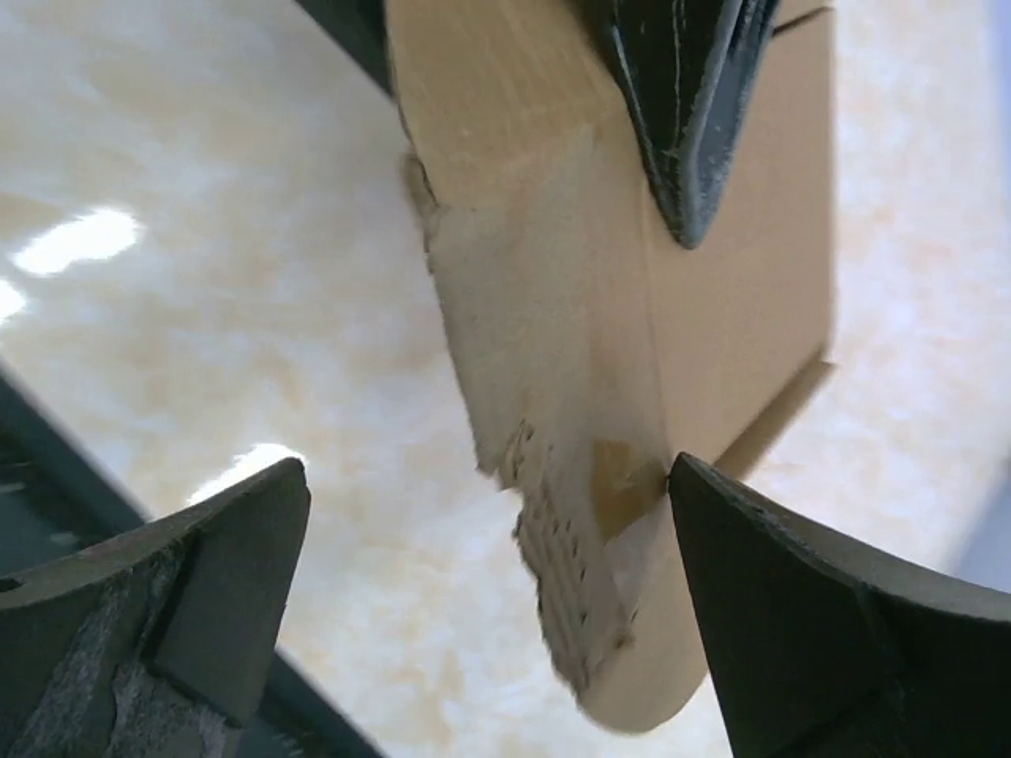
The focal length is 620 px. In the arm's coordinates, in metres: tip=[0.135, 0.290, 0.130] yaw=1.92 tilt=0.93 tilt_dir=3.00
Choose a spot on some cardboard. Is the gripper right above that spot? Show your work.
Cardboard: pixel (612, 348)
Where the gripper would land: (489, 468)
Gap right in the picture ≈ 0.003 m
Gap up in the picture ≈ 0.030 m
Picture right, in the arm's axes = (cos(yaw), sin(yaw)) = (cos(1.92), sin(1.92)) = (-0.342, 0.940)
Picture up, in the arm's axes = (-sin(yaw), cos(yaw)) = (-0.940, -0.342)
Move = gap right * picture right + gap up * picture up = 0.003 * (-0.342, 0.940) + 0.030 * (-0.940, -0.342) = (-0.029, -0.007) m
New position = tip + move = (0.135, 0.290) + (-0.029, -0.007) = (0.106, 0.283) m
Distance to move = sqrt((-0.029)^2 + (-0.007)^2) = 0.030 m
Lined up (within 0.02 m)? 0.030 >= 0.02, so no
